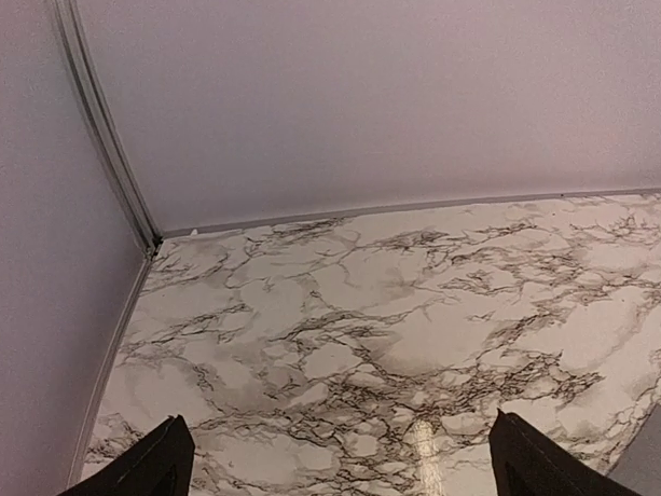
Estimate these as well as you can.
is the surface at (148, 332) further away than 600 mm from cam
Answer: Nope.
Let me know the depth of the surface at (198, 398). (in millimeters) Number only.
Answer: 336
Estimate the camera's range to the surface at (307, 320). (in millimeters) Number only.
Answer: 401
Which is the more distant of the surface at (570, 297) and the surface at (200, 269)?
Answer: surface at (200, 269)
